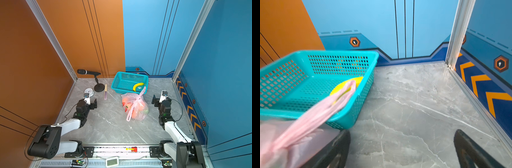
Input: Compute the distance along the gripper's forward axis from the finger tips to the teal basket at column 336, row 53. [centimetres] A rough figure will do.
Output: Roughly 34 centimeters
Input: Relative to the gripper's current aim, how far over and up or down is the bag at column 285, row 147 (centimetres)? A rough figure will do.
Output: Left by 16 centimeters, then down by 6 centimeters
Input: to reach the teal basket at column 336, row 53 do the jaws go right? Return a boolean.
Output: False
